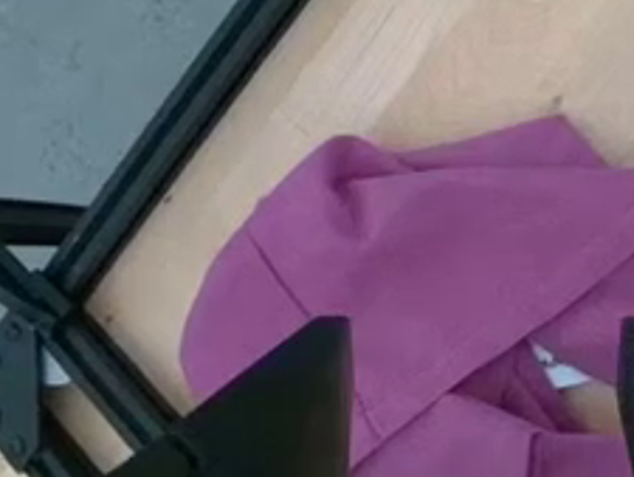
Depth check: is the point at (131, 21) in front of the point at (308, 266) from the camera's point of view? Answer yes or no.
no
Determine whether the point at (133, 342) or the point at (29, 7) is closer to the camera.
the point at (133, 342)
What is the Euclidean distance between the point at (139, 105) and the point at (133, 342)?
107.4 centimeters
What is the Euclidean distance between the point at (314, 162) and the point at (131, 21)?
120.5 centimeters
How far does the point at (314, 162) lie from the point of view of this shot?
38.7 centimeters
